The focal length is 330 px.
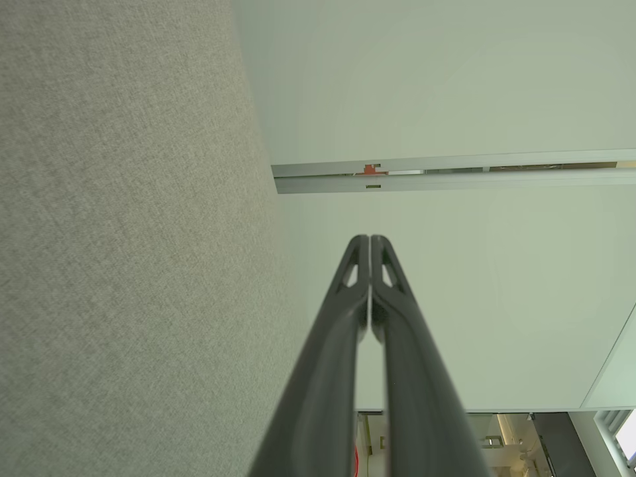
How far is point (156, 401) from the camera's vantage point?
0.696 feet

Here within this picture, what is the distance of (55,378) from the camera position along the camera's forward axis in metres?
0.155

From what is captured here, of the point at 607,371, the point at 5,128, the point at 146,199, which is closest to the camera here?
the point at 5,128

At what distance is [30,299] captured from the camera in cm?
14.5

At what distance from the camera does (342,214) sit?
2.586 ft

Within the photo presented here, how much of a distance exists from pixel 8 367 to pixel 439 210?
2.405ft

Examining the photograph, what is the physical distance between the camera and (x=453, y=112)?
1.992 ft

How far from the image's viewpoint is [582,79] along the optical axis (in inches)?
20.43

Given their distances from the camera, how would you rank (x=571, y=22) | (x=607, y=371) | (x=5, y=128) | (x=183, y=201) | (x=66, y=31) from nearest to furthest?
1. (x=5, y=128)
2. (x=66, y=31)
3. (x=183, y=201)
4. (x=571, y=22)
5. (x=607, y=371)

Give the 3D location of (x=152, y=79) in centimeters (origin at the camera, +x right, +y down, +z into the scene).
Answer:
(-10.5, -10.1, 21.1)

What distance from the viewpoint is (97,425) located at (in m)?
0.174

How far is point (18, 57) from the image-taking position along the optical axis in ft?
0.452

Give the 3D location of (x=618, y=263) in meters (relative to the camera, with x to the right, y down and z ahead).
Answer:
(0.761, 0.066, 0.715)

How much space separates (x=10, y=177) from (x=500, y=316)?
1010mm

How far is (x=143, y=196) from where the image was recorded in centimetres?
20.3

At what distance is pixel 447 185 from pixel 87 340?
0.686m

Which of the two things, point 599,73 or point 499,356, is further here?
point 499,356

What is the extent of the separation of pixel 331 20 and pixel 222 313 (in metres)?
0.552

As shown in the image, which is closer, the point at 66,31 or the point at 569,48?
the point at 66,31

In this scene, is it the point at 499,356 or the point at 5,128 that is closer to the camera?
the point at 5,128

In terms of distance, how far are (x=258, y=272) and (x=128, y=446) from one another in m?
0.189

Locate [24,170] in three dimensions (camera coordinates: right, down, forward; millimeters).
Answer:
(-121, -28, 142)
